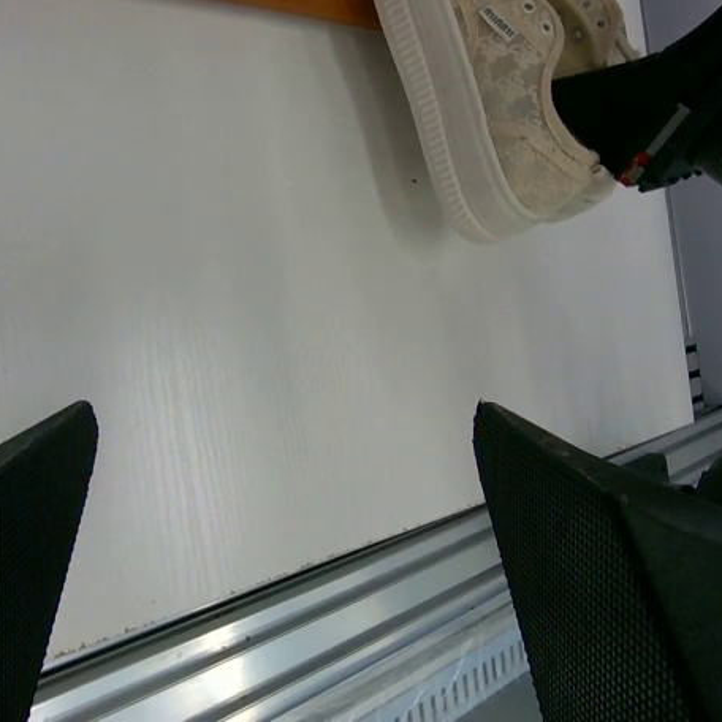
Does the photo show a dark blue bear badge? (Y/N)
N

